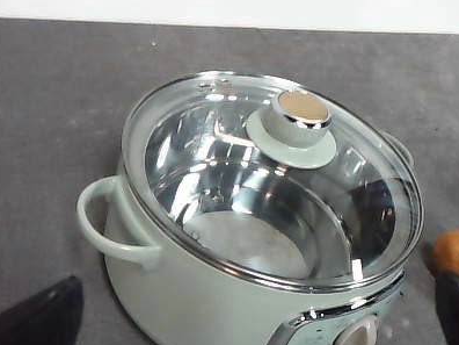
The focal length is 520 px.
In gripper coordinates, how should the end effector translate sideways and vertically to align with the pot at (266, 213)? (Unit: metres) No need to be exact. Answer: right 0.01 m, down 0.15 m
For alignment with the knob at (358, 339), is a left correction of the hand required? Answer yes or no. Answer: no
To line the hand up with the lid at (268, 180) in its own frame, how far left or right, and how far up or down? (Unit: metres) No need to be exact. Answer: right 0.01 m, down 0.11 m
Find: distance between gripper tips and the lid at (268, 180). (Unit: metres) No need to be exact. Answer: 0.39 m
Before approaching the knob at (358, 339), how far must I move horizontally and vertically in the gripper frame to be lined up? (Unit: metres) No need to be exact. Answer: right 0.07 m, down 0.16 m
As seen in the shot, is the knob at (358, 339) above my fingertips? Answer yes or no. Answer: no
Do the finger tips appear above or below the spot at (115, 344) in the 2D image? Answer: above
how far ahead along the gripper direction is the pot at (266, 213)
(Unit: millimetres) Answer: 380 mm
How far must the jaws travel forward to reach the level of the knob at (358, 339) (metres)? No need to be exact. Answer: 0.19 m
